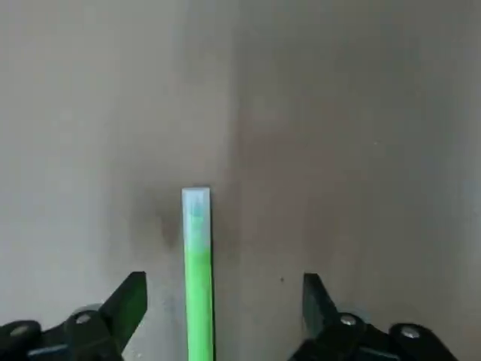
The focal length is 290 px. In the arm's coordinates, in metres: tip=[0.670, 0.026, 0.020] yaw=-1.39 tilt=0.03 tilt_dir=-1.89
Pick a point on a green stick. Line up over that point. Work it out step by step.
Green stick: at (196, 198)
Where the gripper would land: (227, 265)
Error right in the image ≈ -0.017 m
Error up in the image ≈ 0.042 m
Image right, in the arm's axes = (cos(yaw), sin(yaw)) = (cos(-1.39), sin(-1.39)) = (0.180, -0.984)
Image up, in the arm's axes = (-sin(yaw), cos(yaw)) = (0.984, 0.180)
Move = error right × image right + error up × image up = -0.017 × (0.180, -0.984) + 0.042 × (0.984, 0.180) = (0.038, 0.024) m
New position = tip + move = (0.670, 0.026) + (0.038, 0.024) = (0.708, 0.050) m
Length of the move = √(0.038² + 0.024²) = 0.045 m
Lined up before moving (within 0.02 m)? 0.045 ≥ 0.02, so no
